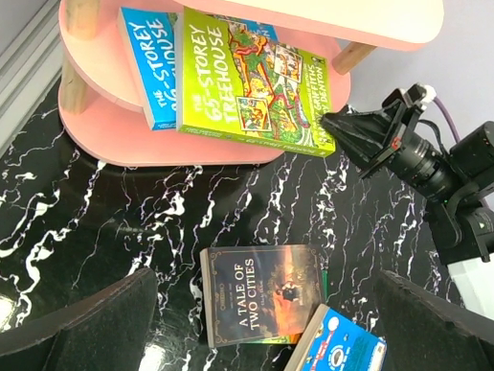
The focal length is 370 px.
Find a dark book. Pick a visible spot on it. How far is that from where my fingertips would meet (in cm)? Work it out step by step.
Where the fingertips would meet: pixel (268, 279), depth ≈ 14.9 cm
Dark book: pixel (262, 289), depth ≈ 59.1 cm
Ahead = object depth − fingertip depth = 59.1 − 14.9 = 44.2 cm
Right of the fingertips ≈ -1.5 cm
Down from the fingertips ≈ 7.4 cm
Distance = √(ahead² + right² + down²) = √(44.2² + (-1.5)² + 7.4²) = 44.8 cm
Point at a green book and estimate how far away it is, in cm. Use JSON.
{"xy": [251, 88], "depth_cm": 42.2}
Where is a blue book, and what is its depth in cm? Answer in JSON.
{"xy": [336, 360], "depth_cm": 62.4}
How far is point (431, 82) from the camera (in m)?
0.744
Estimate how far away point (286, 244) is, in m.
0.687
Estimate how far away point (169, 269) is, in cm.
57.2
